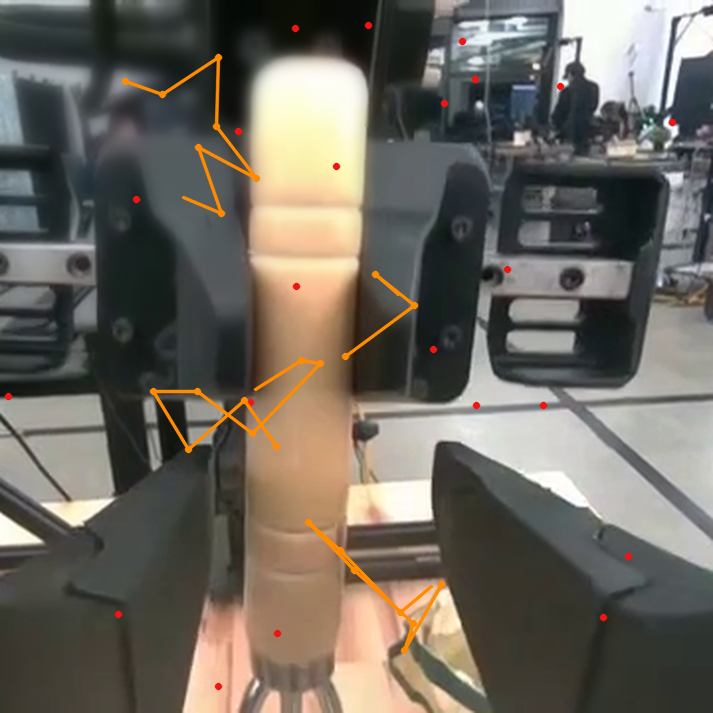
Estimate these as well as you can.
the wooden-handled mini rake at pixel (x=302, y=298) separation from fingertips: 1.3 inches
